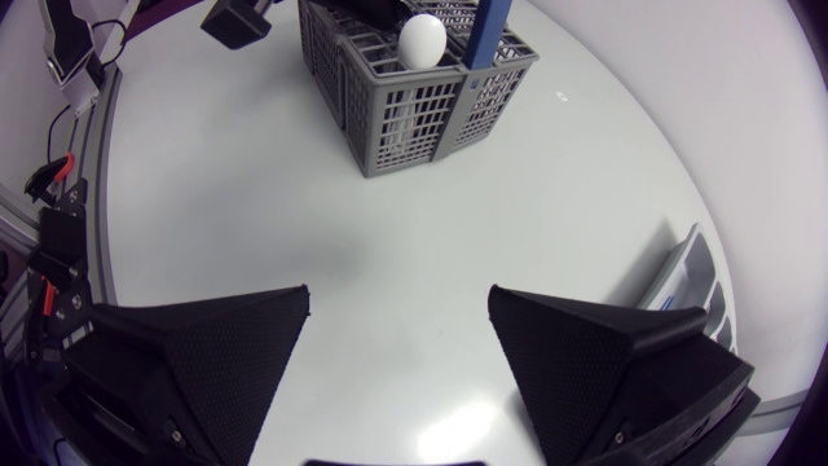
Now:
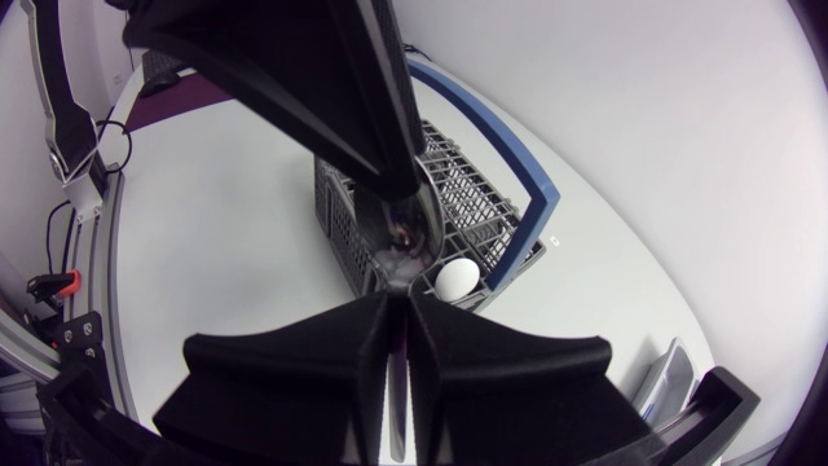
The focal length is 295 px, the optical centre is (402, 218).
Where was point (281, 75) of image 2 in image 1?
moved
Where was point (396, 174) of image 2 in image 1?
moved
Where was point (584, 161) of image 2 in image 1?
[595, 40]
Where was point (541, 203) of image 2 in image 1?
out of view
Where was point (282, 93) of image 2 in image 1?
moved
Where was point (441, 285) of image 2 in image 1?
[405, 46]
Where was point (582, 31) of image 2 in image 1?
out of view
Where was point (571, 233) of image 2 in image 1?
[580, 95]
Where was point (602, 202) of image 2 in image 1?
[615, 81]
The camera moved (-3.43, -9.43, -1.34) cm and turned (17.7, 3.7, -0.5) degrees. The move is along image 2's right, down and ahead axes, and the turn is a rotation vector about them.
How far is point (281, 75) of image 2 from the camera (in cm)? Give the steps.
Same point in image 1: it moved, so can't triangulate
Depth by eye ≈ 6.2 cm
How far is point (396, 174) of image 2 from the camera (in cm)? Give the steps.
Same point in image 1: it moved, so can't triangulate
Depth by eye ≈ 8.5 cm
